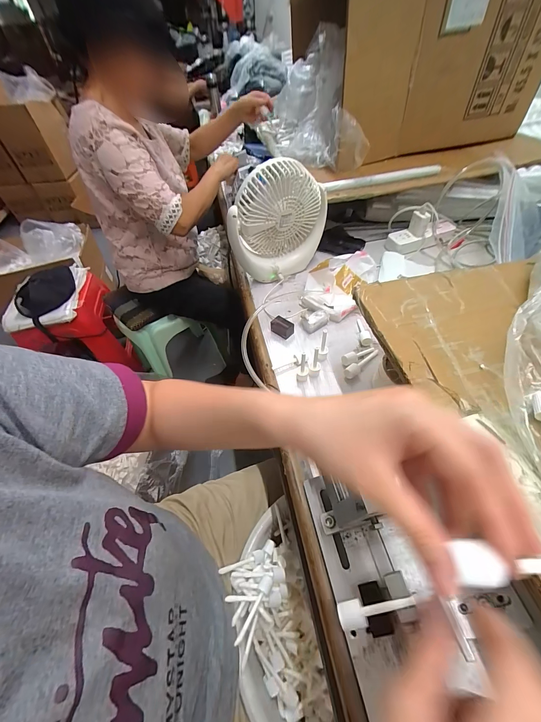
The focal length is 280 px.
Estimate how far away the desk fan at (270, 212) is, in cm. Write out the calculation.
Opposite edges: (275, 158), (275, 280)
True size: about 24.0 cm
Size in the image = 280 - 158 = 122 px
Depth = focal length * true size / size in the image = 280 * 24.0 / 122 = 55.1 cm
